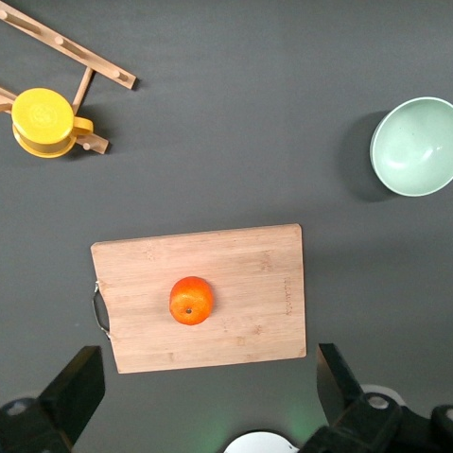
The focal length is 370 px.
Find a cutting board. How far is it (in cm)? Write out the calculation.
Pixel: (252, 268)
Opposite edges: (107, 308), (302, 290)
Apparent size = √((302 − 107)² + (308 − 290)²) = 196 px
True size ≈ 32.6 cm
Depth = focal length × true size / apparent size = 370 × 32.6 / 196 = 61.5 cm
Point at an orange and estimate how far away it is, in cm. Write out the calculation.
Pixel: (190, 302)
Opposite edges: (191, 276), (191, 324)
Apparent size = 324 − 276 = 48 px
True size ≈ 7.4 cm
Depth = focal length × true size / apparent size = 370 × 7.4 / 48 = 57.0 cm
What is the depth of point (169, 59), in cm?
51.4
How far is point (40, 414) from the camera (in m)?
0.102
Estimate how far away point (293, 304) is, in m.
0.608
